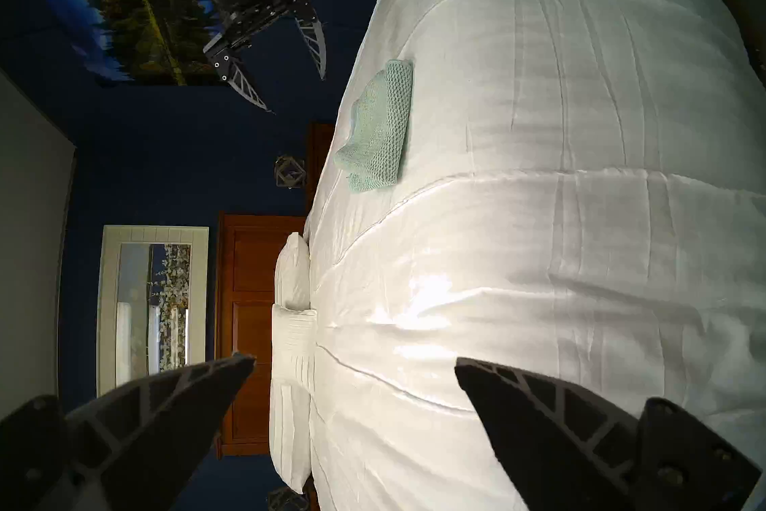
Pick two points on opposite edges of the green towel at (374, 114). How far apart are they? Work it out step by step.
Real span ≈ 18.3 cm
Endpoints: (360, 191), (384, 67)
Span in pixels = √((384 - 360)² + (191 - 67)²) = 126 px
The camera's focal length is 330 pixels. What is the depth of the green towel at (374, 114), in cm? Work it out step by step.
Distance from the camera = focal length · real span / span in pixels = 330 · 18.3 / 126 = 47.9 cm
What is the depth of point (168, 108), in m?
1.82
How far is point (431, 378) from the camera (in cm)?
33.5
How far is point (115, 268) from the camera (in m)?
2.11
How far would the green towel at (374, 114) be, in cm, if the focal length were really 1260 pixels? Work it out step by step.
Distance from the camera = focal length · real span / span in pixels = 1260 · 18.3 / 126 = 183.0 cm
